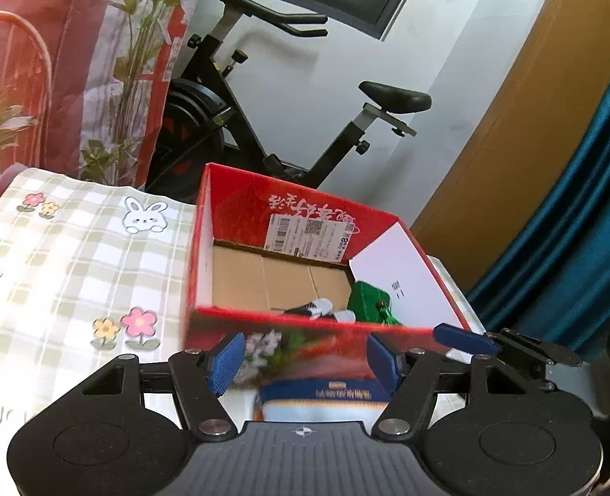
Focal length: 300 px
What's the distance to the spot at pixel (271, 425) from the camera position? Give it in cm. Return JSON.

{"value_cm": 5.9}

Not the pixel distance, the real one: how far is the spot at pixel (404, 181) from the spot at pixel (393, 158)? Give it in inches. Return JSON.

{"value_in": 9.2}

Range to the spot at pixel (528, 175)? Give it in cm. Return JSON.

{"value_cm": 66.8}

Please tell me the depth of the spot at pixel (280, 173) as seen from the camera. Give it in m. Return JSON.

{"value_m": 0.901}

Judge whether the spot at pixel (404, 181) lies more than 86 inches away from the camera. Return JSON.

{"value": false}

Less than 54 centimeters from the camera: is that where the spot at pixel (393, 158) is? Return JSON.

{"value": false}

